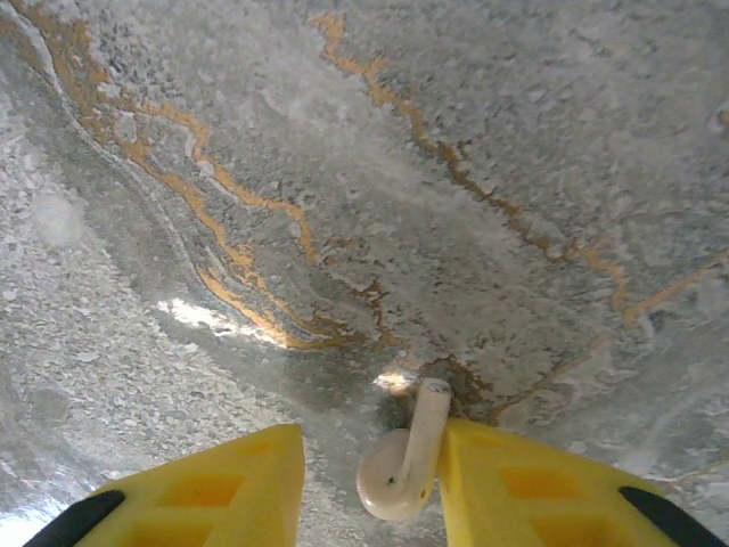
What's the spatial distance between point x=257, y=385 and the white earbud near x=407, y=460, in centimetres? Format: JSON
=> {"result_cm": 4}
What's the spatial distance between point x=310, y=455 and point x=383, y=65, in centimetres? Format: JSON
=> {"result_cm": 9}
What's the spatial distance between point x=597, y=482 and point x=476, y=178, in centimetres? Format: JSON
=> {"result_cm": 5}
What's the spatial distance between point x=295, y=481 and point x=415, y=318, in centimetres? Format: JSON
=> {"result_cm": 4}
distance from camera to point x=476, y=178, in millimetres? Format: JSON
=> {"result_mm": 75}
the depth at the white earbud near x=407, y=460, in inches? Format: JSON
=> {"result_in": 4}
